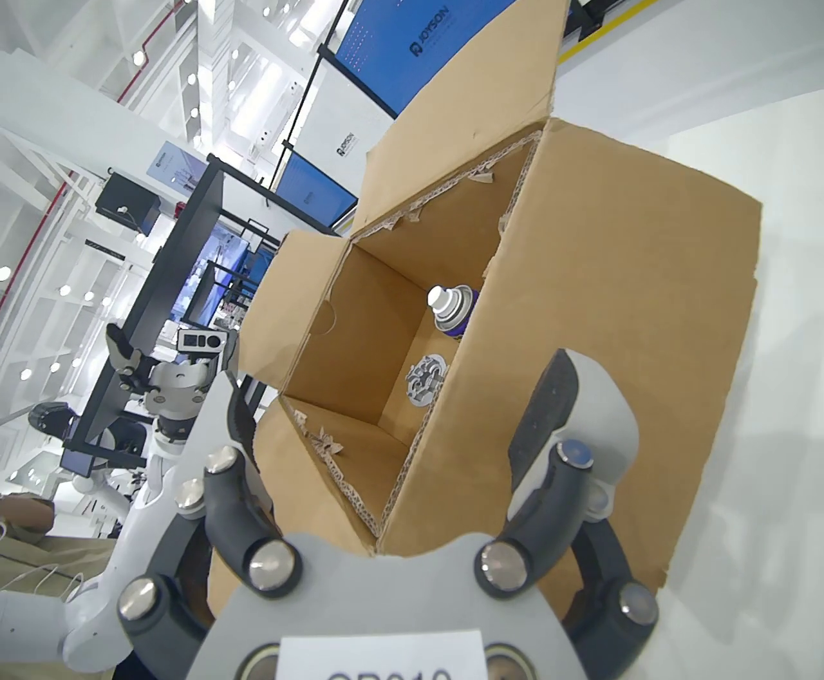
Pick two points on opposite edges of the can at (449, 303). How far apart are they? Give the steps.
Actual span ≈ 4.0 cm
Opposite edges: (439, 330), (456, 286)
Apparent span = √((456 − 439)² + (330 − 286)²) = 47 px
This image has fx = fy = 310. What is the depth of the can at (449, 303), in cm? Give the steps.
Distance from the camera = focal length × actual span / apparent span = 310 × 4.0 / 47 = 26.4 cm
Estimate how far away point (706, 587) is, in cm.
15.0
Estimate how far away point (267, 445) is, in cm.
31.8
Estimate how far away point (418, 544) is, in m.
0.14
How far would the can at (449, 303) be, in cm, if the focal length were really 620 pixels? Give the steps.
Distance from the camera = focal length × actual span / apparent span = 620 × 4.0 / 47 = 52.8 cm
